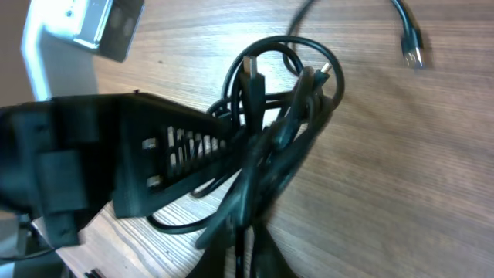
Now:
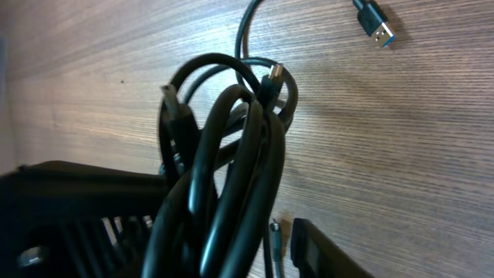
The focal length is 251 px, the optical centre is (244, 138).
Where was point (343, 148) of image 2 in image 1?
[344, 152]
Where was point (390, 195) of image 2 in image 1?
[375, 196]
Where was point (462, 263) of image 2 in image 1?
[422, 259]
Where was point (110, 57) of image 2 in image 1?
[154, 38]
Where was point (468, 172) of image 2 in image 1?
[440, 186]
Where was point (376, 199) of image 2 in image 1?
[363, 198]
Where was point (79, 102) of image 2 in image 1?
[114, 72]
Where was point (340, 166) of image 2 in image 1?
[339, 166]
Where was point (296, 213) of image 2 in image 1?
[294, 200]
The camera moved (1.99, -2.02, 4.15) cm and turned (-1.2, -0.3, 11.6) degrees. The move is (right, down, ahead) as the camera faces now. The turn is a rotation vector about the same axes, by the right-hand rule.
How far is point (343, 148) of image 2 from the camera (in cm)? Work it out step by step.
Same point in image 1: (344, 152)
Lens distortion: small
Corrected for the turn = (344, 152) rotated by (1.2, 0.3, -11.6) degrees = (346, 126)
Disparity in y = 126 − 148 = -22 px
Pixels from centre = 126 − 138 = -12 px
Depth = (focal length × move down − pixels from centre × move ahead) / disparity = (251 × (-2.02) − (-12) × 4.15) / (-22) = (-507.02 − (-49.8)) / (-22) = -457.22 / (-22) = 20.8 cm
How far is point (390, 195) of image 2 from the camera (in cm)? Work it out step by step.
Same point in image 1: (375, 196)
Lens distortion: small
Corrected for the turn = (375, 196) rotated by (1.2, 0.3, -11.6) degrees = (385, 163)
Disparity in y = 163 − 195 = -32 px
Pixels from centre = 163 − 138 = 25 px
Depth = (focal length × move down − pixels from centre × move ahead) / disparity = (251 × (-2.02) − 25 × 4.15) / (-32) = (-507.02 − 103.75) / (-32) = -610.77 / (-32) = 19.1 cm
